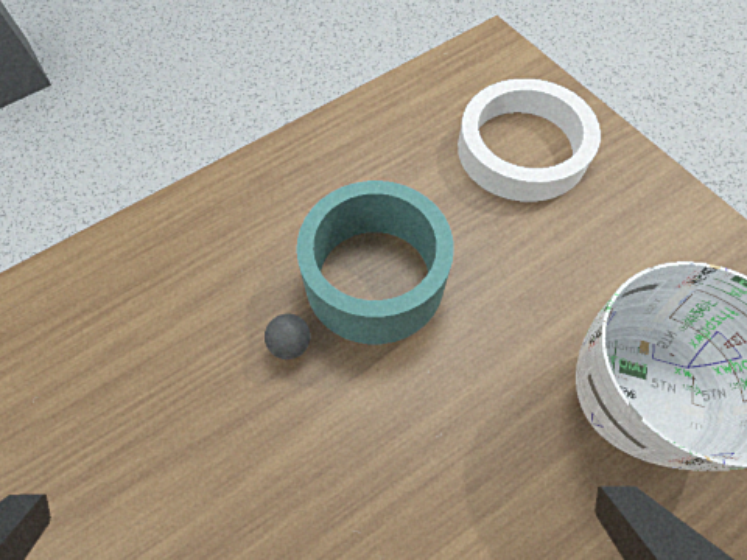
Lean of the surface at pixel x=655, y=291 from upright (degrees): 6
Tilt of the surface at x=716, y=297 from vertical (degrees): 5
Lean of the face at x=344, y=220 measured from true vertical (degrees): 0
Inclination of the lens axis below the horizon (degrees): 64
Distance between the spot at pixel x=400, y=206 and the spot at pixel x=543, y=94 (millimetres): 161
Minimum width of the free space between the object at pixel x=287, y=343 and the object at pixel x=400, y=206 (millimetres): 11
